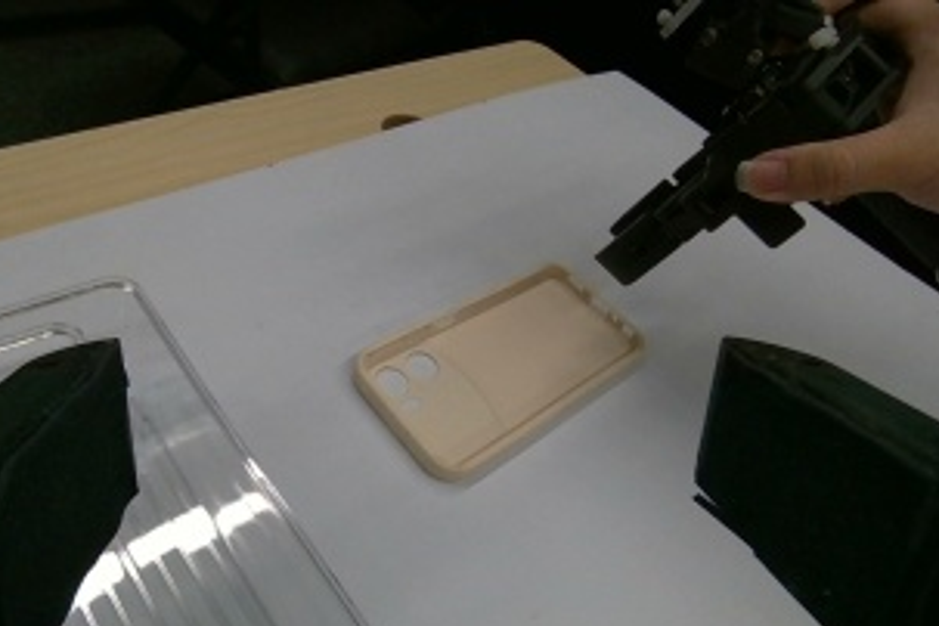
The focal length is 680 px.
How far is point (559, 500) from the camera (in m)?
0.322
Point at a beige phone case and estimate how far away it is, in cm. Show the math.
Location: (503, 370)
Endpoints: (462, 307), (543, 428)
Size in pixels = √((543 - 462)² + (428 - 307)²) = 146 px
True size ≈ 8.2 cm
Distance = focal length × true size / size in pixels = 680 × 8.2 / 146 = 38.2 cm
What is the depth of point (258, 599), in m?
0.262
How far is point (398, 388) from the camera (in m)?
0.341
